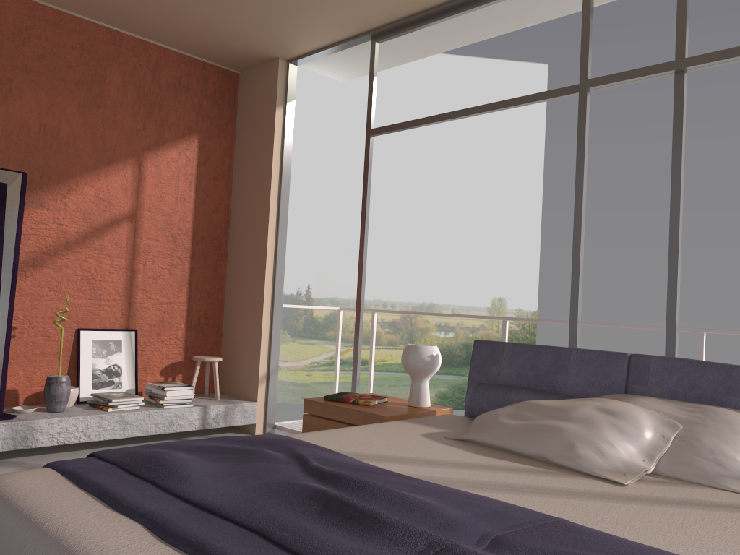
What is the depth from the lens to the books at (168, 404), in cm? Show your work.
Edge pixels: (145, 403), (193, 405)
Physical size parallel to the image plane ≈ 36.5 cm
Size in the image = √((193 − 145)² + (405 − 403)²) = 48 px
Focal length ≈ 640 px
Depth = focal length × physical size ÷ size in the image = 640 × 36.5 ÷ 48 = 486.7 cm
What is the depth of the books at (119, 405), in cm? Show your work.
Edge pixels: (87, 402), (144, 405)
Physical size parallel to the image plane ≈ 41.6 cm
Size in the image = √((144 − 87)² + (405 − 402)²) = 57 px
Depth = focal length × physical size ÷ size in the image = 640 × 41.6 ÷ 57 = 467.1 cm
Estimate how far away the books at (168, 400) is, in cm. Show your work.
Edge pixels: (144, 399), (192, 401)
Physical size parallel to the image plane ≈ 36.3 cm
Size in the image = √((192 − 144)² + (401 − 399)²) = 48 px
Depth = focal length × physical size ÷ size in the image = 640 × 36.3 ÷ 48 = 484.0 cm
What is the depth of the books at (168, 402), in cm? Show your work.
Edge pixels: (144, 401), (192, 403)
Physical size parallel to the image plane ≈ 36.8 cm
Size in the image = √((192 − 144)² + (403 − 401)²) = 48 px
Depth = focal length × physical size ÷ size in the image = 640 × 36.8 ÷ 48 = 490.7 cm
